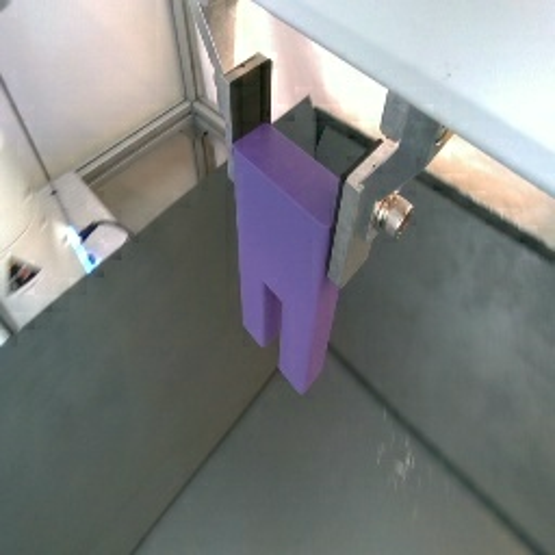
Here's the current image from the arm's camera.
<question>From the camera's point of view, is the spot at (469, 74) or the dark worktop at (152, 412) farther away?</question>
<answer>It's the dark worktop at (152, 412).</answer>
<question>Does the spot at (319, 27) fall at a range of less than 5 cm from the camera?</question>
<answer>no</answer>
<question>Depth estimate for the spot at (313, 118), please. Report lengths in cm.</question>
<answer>It's about 49.4 cm away.</answer>
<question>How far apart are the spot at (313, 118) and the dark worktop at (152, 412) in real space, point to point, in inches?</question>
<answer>Just about 14.4 in.</answer>
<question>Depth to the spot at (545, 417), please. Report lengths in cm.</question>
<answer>Its depth is about 35.1 cm.</answer>
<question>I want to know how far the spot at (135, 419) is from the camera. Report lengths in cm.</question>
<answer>35.9 cm from the camera.</answer>
